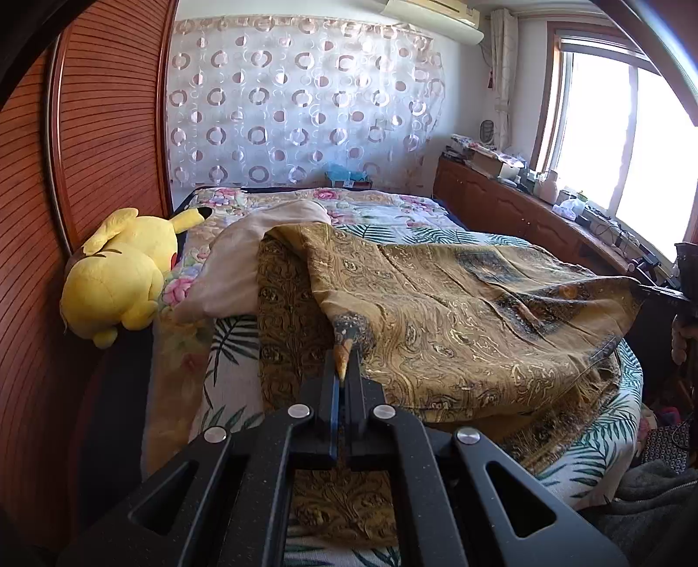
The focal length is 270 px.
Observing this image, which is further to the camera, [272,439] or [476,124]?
[476,124]

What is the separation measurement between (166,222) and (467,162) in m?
2.042

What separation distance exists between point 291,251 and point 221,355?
0.141 metres

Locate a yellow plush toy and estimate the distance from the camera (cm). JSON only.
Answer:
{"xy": [122, 279], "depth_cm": 37.5}

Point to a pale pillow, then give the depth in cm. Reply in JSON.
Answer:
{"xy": [244, 253], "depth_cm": 29.9}

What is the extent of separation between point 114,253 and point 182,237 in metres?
0.381

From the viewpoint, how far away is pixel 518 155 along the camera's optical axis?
1588 millimetres

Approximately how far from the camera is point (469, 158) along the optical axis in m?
1.748

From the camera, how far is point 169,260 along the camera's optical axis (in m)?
0.536

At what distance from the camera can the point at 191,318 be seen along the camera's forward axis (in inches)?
9.61

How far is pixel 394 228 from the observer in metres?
0.477

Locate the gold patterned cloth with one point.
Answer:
[458, 314]

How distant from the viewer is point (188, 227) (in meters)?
0.635

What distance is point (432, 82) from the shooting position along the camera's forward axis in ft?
5.180

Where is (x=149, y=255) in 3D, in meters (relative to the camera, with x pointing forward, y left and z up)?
(0.484, 0.427, 0.087)

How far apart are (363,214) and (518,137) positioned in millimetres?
1597

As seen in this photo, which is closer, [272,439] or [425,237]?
[272,439]

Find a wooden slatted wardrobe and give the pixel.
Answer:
(100,153)

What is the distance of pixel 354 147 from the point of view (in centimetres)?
186.3

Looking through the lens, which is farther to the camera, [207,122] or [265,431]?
[207,122]

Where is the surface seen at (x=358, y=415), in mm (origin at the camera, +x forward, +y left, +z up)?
(79, -5, -38)
